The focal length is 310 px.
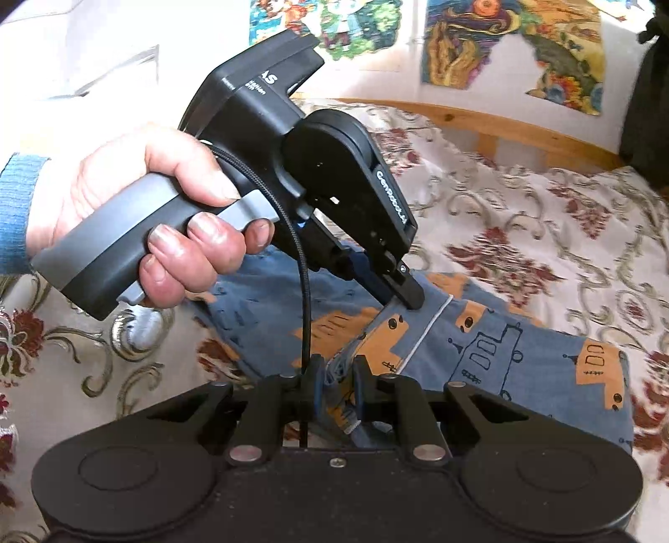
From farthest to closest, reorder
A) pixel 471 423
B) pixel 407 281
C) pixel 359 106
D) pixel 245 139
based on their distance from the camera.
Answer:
1. pixel 359 106
2. pixel 407 281
3. pixel 245 139
4. pixel 471 423

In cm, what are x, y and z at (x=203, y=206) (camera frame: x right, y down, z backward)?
(-6.4, -3.8, -13.5)

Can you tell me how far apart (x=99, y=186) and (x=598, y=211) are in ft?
2.11

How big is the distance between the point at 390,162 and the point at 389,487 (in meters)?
0.53

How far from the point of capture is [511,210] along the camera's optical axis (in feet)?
1.43

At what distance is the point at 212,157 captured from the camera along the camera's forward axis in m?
0.12

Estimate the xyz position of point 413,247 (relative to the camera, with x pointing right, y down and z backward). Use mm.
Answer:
(96, -51, -390)

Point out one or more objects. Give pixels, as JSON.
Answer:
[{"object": "blue sleeve", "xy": [17, 209]}, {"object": "pants", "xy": [523, 359]}]

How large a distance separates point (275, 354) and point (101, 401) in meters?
0.14

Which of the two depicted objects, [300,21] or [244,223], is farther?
[300,21]

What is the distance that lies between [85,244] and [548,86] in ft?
3.16

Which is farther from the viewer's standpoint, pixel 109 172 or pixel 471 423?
pixel 109 172

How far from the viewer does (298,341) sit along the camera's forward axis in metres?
0.23

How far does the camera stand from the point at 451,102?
0.69 meters

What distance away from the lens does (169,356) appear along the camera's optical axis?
8.02 inches

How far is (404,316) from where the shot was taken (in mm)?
215

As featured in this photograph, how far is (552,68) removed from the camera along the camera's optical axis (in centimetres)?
52.7

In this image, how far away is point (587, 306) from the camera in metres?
0.28
